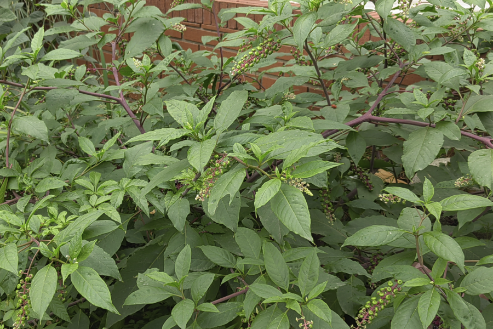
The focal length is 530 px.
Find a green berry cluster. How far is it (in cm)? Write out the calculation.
Pixel: (256, 56)
Edge pixels: (230, 73), (279, 39)
Size in the image = √((279 − 230)² + (73 − 39)²) = 60 px
Real size ≈ 15.4 cm
Distance from the camera = focal length × real size ÷ size in the image = 530 × 15.4 ÷ 60 = 136.0 cm
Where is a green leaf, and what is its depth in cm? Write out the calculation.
Pixel: (374, 236)
Edge pixels: (344, 241), (405, 231)
Size in the image = √((405 − 344)² + (241 − 231)²) = 62 px
Real size ≈ 13.7 cm
Distance from the camera = focal length × real size ÷ size in the image = 530 × 13.7 ÷ 62 = 117.1 cm
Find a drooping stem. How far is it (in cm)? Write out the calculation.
Pixel: (11, 120)
Edge pixels: (6, 165), (28, 79)
Size in the image = √((28 − 6)² + (165 − 79)²) = 89 px
Real size ≈ 24.8 cm
Distance from the camera = focal length × real size ÷ size in the image = 530 × 24.8 ÷ 89 = 147.7 cm
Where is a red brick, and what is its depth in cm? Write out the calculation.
Pixel: (196, 34)
Edge pixels: (183, 34), (215, 35)
Size in the image = √((215 − 183)² + (35 − 34)²) = 32 px
Real size ≈ 19.1 cm
Distance from the camera = focal length × real size ÷ size in the image = 530 × 19.1 ÷ 32 = 316.3 cm
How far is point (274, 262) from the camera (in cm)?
114.1
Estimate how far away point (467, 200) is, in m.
1.148
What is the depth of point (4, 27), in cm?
301.6
